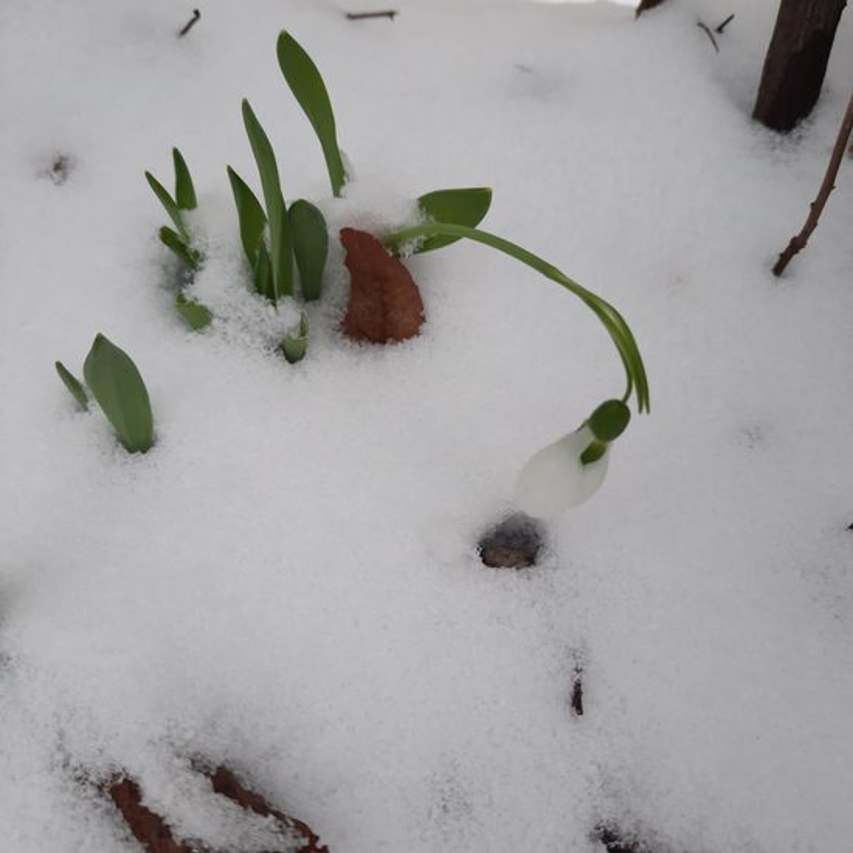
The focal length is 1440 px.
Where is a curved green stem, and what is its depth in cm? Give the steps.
Pixel: (563, 281)
Edges: (427, 222), (647, 380)
Apparent size = √((647 − 427)² + (380 − 222)²) = 271 px
Real size ≈ 6.3 cm
Distance from the camera = focal length × real size / apparent size = 1440 × 6.3 / 271 = 33.5 cm
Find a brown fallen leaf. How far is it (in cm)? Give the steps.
Pixel: (379, 292)
Edges: (354, 228), (396, 340)
Apparent size = √((396 − 354)² + (340 − 228)²) = 120 px
Real size ≈ 3.3 cm
Distance from the camera = focal length × real size / apparent size = 1440 × 3.3 / 120 = 39.6 cm
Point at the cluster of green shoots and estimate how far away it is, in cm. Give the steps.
Pixel: (307, 247)
Edges: (154, 191), (633, 335)
Apparent size = √((633 − 154)² + (335 − 191)²) = 500 px
Real size ≈ 13.3 cm
Distance from the camera = focal length × real size / apparent size = 1440 × 13.3 / 500 = 38.3 cm
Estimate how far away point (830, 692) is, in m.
0.371
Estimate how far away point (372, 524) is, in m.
0.384
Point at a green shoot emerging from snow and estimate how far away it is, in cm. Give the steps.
Pixel: (312, 104)
Edges: (286, 33), (340, 194)
Apparent size = √((340 − 286)² + (194 − 33)²) = 170 px
Real size ≈ 4.4 cm
Distance from the camera = focal length × real size / apparent size = 1440 × 4.4 / 170 = 37.3 cm
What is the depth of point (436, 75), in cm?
46.4
